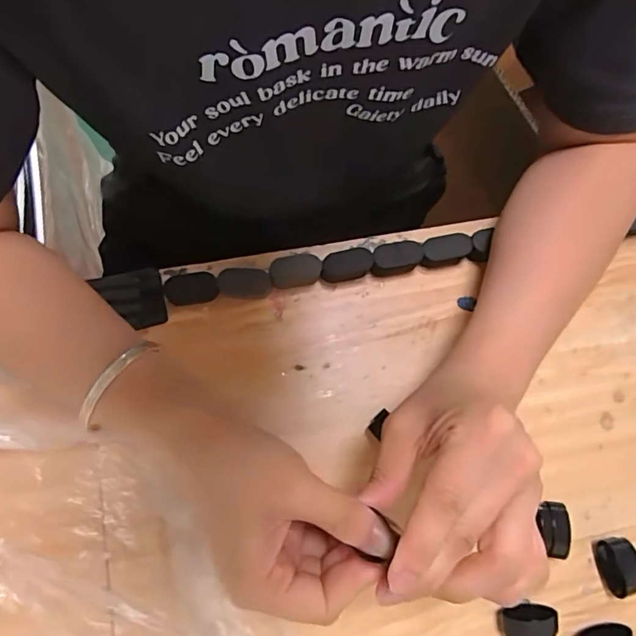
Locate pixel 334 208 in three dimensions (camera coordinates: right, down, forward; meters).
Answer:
(0.015, -0.105, 0.470)

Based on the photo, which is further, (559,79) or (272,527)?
(559,79)

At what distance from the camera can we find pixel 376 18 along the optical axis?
238 millimetres

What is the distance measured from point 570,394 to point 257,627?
26.7cm

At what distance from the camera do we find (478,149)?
0.75 meters

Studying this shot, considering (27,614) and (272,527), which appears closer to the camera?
(272,527)

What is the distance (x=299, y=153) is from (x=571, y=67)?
0.743 feet

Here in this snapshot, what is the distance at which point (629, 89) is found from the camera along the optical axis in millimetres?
293

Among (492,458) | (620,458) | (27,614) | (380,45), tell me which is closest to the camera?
(492,458)

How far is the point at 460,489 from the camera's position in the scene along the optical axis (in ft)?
0.69

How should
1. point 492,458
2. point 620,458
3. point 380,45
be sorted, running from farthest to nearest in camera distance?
point 620,458 → point 380,45 → point 492,458

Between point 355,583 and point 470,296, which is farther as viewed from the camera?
point 470,296

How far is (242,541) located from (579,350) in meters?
0.29

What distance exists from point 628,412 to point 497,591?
0.720 feet

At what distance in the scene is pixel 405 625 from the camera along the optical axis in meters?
0.32

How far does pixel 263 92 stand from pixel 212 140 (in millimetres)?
44

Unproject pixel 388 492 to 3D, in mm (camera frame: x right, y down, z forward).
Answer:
(33, 84, 236)

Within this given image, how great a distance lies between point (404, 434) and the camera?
0.25 m

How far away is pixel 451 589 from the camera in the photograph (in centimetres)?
21.2

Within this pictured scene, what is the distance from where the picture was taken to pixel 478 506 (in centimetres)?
21.3

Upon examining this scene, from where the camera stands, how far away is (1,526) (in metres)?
0.30

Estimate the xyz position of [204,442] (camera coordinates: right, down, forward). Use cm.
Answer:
(-5.2, 5.7, 21.9)
